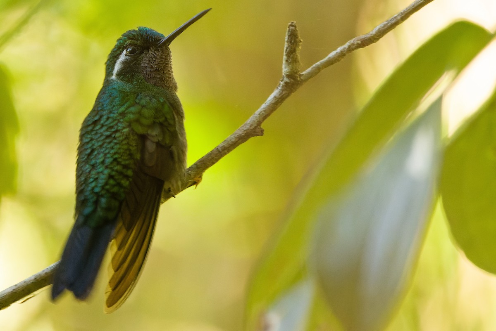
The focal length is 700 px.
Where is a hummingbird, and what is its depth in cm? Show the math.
Location: (126, 167)
Endpoints: (106, 310), (156, 33)
Size in the image = √((156 − 106)² + (310 − 33)²) = 281 px
Real size ≈ 8.8 cm
Distance = focal length × real size ÷ size in the image = 700 × 8.8 ÷ 281 = 21.9 cm
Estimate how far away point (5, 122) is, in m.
0.20
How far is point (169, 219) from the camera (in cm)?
31.6
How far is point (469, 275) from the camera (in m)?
0.25
